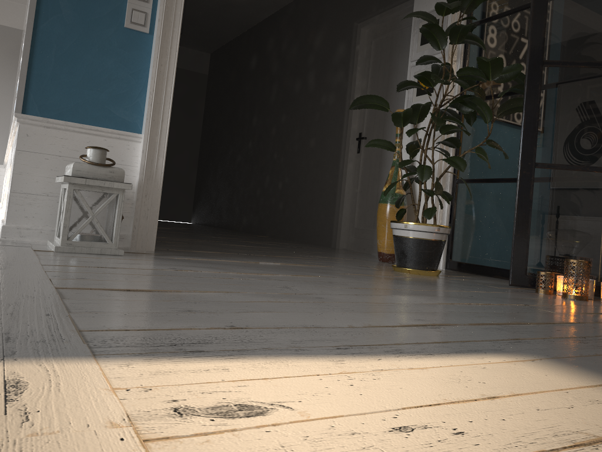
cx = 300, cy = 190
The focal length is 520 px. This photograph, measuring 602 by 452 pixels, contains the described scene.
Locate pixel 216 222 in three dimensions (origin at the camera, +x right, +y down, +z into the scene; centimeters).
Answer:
(-130, 49, 799)

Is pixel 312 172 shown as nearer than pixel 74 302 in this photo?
No

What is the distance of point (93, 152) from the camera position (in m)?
2.36

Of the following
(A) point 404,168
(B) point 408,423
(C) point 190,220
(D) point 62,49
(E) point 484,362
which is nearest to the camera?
(B) point 408,423

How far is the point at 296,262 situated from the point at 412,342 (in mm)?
1779

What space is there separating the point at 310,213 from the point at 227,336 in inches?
182

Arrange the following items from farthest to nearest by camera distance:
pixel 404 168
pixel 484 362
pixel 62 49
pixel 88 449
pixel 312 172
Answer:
pixel 312 172, pixel 404 168, pixel 62 49, pixel 484 362, pixel 88 449

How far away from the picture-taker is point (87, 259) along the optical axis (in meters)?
2.04

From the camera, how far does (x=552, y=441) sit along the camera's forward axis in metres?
0.64

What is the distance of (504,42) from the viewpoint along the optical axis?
139 inches

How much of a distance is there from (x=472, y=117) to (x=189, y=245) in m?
2.00

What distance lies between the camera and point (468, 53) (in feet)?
12.5

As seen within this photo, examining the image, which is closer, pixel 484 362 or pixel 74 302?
pixel 484 362

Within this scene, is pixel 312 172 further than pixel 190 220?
No

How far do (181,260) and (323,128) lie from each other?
3.46 metres

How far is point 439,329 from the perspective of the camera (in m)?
1.32

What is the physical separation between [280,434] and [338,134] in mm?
4844

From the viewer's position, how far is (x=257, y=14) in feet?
23.5

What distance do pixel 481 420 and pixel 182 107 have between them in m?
8.74

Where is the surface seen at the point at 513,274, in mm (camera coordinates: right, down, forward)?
(1119, 443, 2739)

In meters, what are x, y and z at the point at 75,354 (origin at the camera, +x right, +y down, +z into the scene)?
(-0.34, 0.25, 0.79)

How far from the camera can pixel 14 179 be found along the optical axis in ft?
7.92

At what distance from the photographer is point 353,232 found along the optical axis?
16.8 ft
